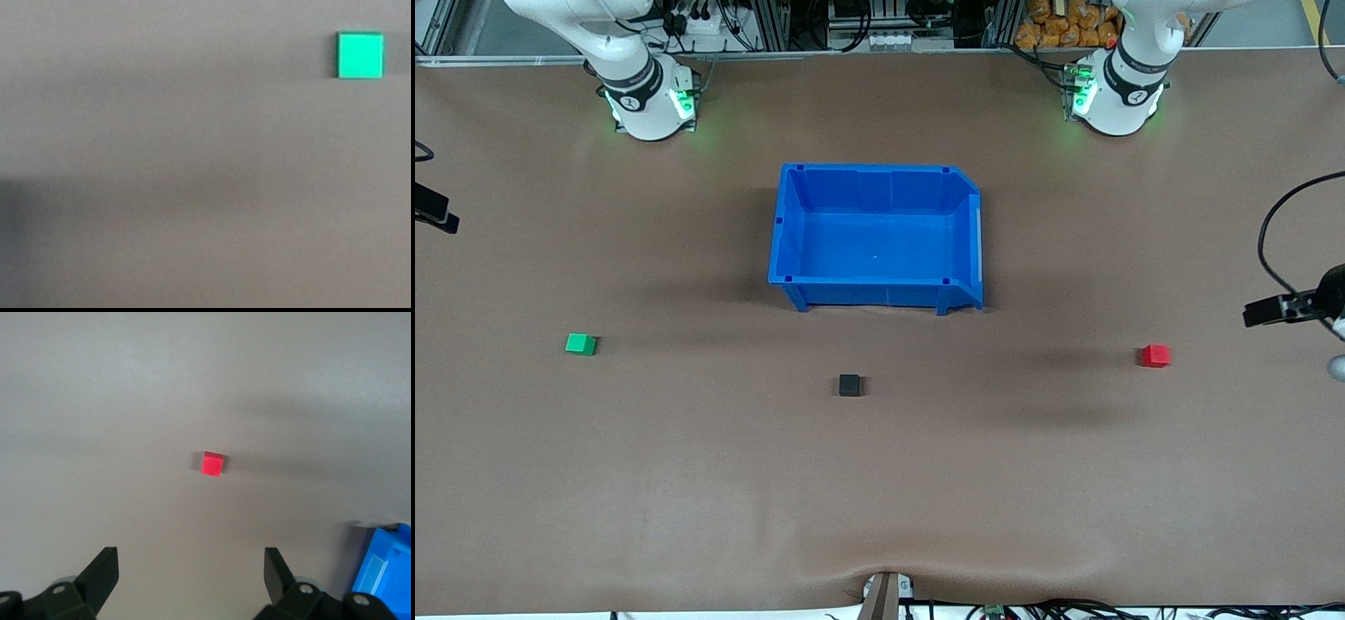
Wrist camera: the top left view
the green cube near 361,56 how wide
3.7 cm
